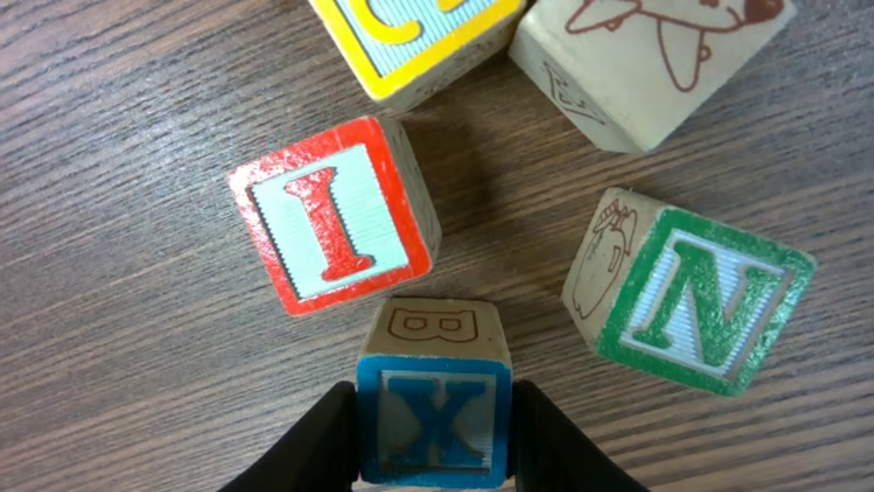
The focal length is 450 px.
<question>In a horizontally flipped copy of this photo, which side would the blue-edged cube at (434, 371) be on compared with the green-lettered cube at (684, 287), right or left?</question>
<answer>right</answer>
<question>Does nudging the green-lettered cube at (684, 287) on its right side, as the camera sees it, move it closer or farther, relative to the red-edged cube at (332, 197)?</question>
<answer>closer</answer>
